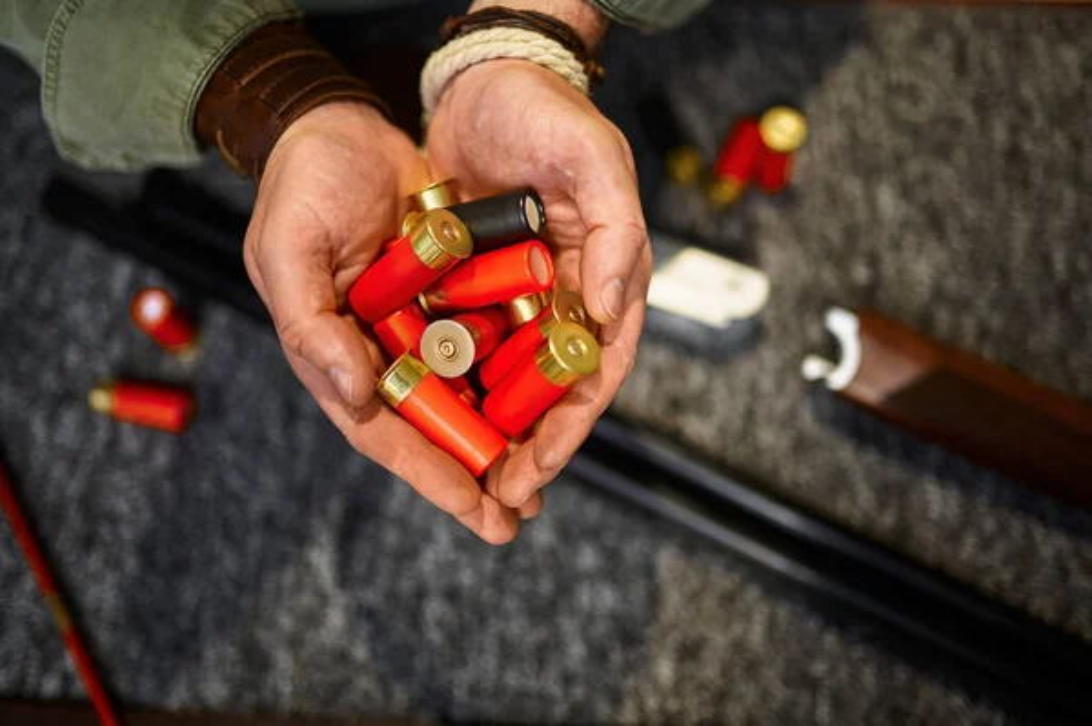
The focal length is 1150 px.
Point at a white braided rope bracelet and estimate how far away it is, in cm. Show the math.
Location: (492, 51)
Opposite edges: (421, 73), (570, 51)
Size in pixels = sqrt((570 - 421)^2 + (73 - 51)^2) = 151 px
Actual size: about 6.3 cm
Depth = focal length * actual size / size in pixels = 1150 * 6.3 / 151 = 48.0 cm
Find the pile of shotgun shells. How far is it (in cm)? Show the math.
Location: (474, 321)
Opposite edges: (448, 182), (495, 459)
Size in pixels = sqrt((495 - 448)^2 + (459 - 182)^2) = 281 px
Actual size: about 11.2 cm
Depth = focal length * actual size / size in pixels = 1150 * 11.2 / 281 = 45.8 cm
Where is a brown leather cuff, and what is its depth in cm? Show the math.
Location: (270, 93)
Opposite edges: (199, 137), (332, 57)
Size in pixels = sqrt((332 - 199)^2 + (137 - 57)^2) = 155 px
Actual size: about 6.4 cm
Depth = focal length * actual size / size in pixels = 1150 * 6.4 / 155 = 47.5 cm
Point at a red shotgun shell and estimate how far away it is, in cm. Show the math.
Location: (492, 279)
Opposite edges: (421, 302), (552, 261)
Size in pixels = sqrt((552 - 421)^2 + (302 - 261)^2) = 137 px
Actual size: about 5.5 cm
Depth = focal length * actual size / size in pixels = 1150 * 5.5 / 137 = 46.2 cm
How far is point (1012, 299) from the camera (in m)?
0.645
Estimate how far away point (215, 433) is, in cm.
60.8
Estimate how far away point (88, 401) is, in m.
0.610
